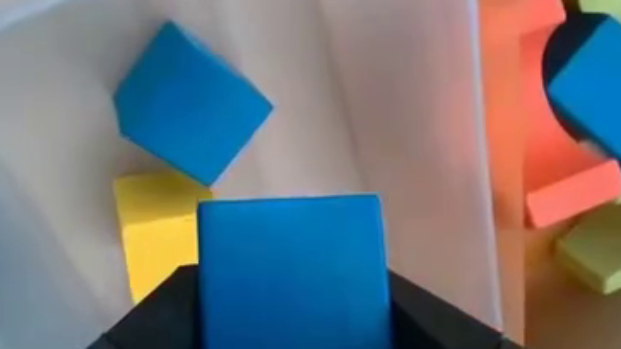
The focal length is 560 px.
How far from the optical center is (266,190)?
0.198m

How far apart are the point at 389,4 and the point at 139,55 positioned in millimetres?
76

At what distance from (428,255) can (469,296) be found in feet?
0.096

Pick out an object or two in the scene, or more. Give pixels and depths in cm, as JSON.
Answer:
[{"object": "blue cube", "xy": [289, 293], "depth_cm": 8.4}]

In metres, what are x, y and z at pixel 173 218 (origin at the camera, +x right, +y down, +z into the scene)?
(-0.039, 0.013, 0.155)

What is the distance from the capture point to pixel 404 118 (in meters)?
0.189

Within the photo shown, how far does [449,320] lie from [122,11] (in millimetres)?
121

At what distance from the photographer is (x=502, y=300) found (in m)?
0.179

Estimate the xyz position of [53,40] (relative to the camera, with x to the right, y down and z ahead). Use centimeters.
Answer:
(-7.1, -3.7, 14.7)

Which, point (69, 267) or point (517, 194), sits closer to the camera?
point (517, 194)

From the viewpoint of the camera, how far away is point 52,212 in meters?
0.168

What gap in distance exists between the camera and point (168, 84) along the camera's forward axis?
0.148 m

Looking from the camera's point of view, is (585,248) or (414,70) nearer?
(414,70)

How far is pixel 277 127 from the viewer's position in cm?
18.8

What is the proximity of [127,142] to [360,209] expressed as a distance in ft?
0.338

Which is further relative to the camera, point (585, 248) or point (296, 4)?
point (585, 248)

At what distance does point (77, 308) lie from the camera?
0.187 metres

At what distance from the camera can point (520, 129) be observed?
0.466ft
